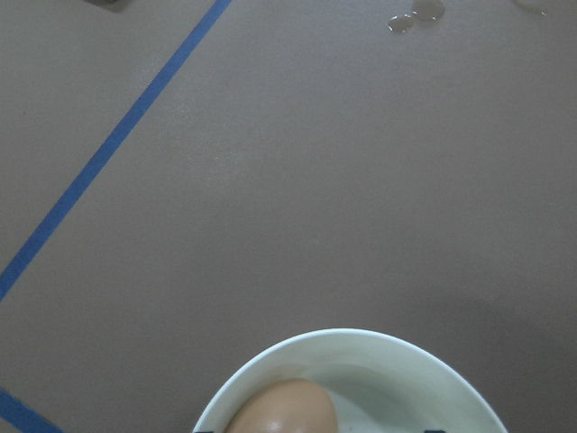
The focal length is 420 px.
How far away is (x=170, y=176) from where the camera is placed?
23.9 cm

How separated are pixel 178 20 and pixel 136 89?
0.202ft

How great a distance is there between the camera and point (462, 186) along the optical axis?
0.763ft

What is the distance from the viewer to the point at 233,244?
0.22m

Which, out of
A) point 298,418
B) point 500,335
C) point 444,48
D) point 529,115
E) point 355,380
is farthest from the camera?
point 444,48

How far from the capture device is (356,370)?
17.8cm

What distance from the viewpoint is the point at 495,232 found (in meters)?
0.22

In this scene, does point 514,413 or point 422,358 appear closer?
point 422,358

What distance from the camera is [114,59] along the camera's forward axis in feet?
0.90

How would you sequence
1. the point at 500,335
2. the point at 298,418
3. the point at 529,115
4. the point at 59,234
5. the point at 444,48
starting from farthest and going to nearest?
the point at 444,48
the point at 529,115
the point at 59,234
the point at 500,335
the point at 298,418

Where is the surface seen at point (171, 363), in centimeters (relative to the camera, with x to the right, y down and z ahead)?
(-5.6, 6.9, 19.9)

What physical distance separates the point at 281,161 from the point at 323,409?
13.4 cm

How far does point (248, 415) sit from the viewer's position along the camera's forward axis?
157 mm

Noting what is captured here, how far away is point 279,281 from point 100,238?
10.0 cm

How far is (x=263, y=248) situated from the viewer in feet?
0.73

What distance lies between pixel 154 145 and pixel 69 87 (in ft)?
0.24

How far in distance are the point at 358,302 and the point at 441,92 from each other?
0.14 m

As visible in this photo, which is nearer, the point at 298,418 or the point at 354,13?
the point at 298,418

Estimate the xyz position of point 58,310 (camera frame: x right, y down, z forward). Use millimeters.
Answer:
(-116, 47, 210)

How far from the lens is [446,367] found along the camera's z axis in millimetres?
152

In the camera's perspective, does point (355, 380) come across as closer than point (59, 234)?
Yes

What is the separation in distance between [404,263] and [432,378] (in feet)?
0.22

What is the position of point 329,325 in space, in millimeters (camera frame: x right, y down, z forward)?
(20, 53, 206)
